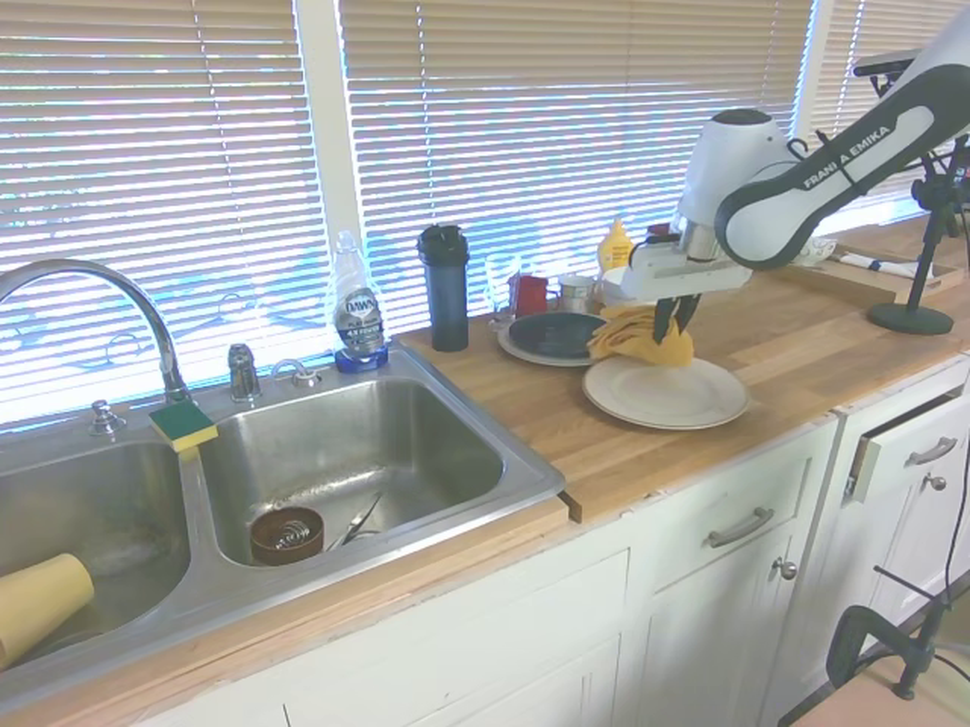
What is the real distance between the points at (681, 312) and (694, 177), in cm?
22.2
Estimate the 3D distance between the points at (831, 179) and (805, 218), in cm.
4.4
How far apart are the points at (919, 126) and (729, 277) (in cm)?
34.2
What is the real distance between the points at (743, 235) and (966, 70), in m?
0.22
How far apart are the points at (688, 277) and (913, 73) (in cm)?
34.8
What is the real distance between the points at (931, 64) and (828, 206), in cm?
13.9
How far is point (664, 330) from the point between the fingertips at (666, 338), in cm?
3.4
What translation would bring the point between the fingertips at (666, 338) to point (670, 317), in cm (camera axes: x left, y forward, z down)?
0.7, -4.6, -3.0
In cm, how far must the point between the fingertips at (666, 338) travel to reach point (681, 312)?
5.6
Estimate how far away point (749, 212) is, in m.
0.64
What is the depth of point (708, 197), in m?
0.75
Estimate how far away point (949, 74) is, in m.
0.52
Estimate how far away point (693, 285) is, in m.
0.86
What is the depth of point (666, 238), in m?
0.81
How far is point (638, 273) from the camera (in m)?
0.81
